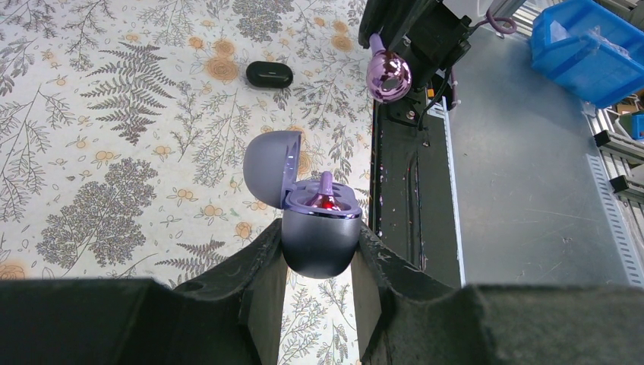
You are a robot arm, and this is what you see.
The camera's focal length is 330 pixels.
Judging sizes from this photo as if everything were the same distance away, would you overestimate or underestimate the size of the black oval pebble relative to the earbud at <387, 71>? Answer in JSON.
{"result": "underestimate"}
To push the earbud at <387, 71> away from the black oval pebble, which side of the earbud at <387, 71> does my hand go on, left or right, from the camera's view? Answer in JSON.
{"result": "left"}
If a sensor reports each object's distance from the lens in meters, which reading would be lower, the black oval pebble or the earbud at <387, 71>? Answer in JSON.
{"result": "the earbud"}
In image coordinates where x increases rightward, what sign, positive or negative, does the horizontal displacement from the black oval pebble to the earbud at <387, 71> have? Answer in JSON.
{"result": "positive"}
